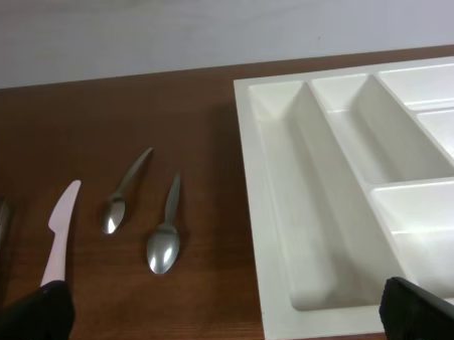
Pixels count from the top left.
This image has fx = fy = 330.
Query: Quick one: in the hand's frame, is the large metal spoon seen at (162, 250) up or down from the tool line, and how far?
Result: The up/down offset of the large metal spoon seen at (162, 250) from the tool axis, in the gripper's frame, is 0.100 m down.
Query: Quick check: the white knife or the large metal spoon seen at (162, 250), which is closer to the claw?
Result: Of the white knife and the large metal spoon seen at (162, 250), the one closer to the gripper's fingertips is the large metal spoon.
